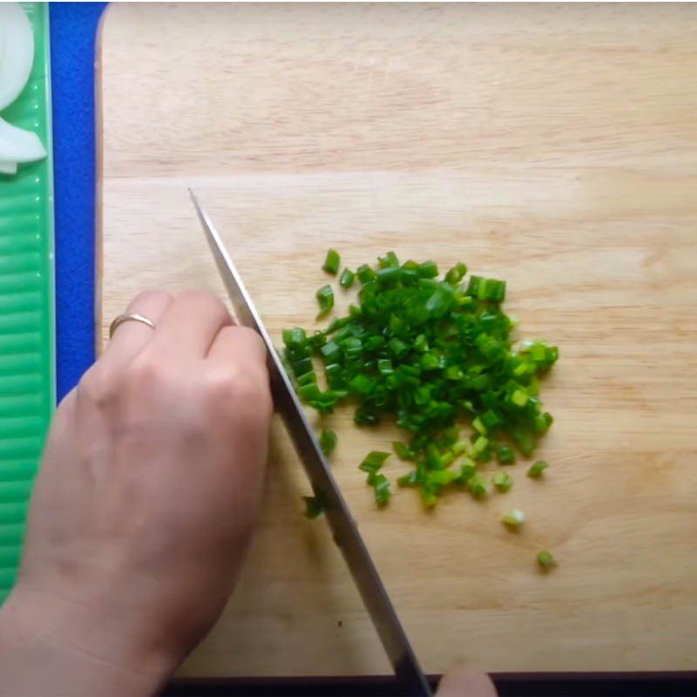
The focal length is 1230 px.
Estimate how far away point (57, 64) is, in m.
0.604
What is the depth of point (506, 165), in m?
0.568
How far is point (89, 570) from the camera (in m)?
0.454
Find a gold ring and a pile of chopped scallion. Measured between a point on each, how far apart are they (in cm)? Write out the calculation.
Gold ring: pixel (129, 319), depth ≈ 49.6 cm
Pile of chopped scallion: pixel (427, 375), depth ≈ 53.7 cm
Gap across the image ≈ 12.5 cm
Depth gap = 53.7 − 49.6 = 4.1 cm
Total distance = √(gap across the image² + depth gap²) = √(12.5² + 4.1²) = 13.2 cm
